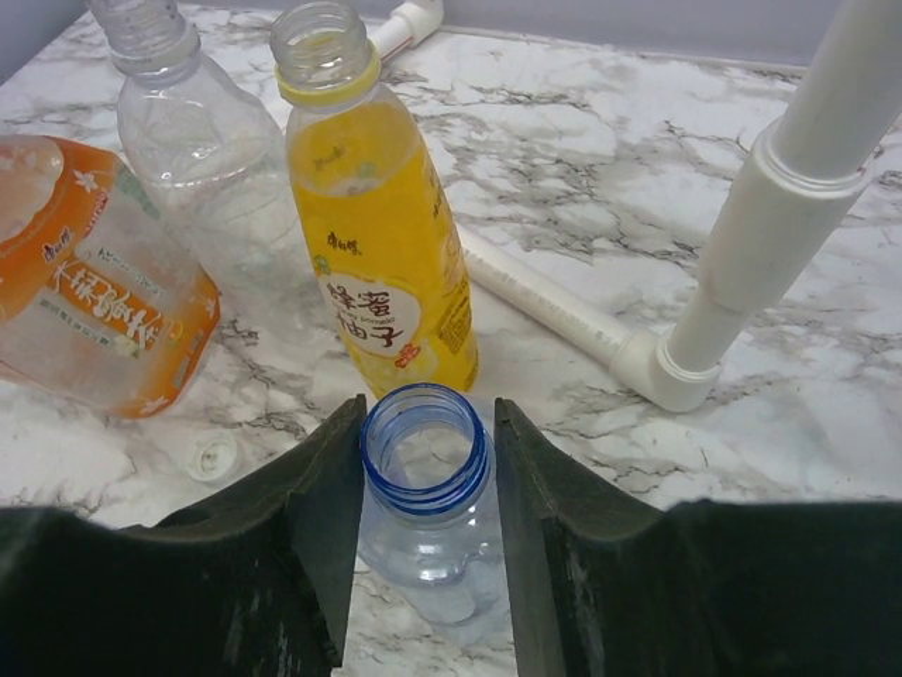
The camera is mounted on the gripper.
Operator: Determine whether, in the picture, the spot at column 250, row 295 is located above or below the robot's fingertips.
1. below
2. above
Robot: 2
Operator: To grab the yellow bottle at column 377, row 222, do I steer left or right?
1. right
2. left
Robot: 2
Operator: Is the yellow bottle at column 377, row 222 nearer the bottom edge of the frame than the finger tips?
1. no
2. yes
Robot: 1
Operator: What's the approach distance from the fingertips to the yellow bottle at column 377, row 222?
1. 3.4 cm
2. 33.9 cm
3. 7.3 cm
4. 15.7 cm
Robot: 3
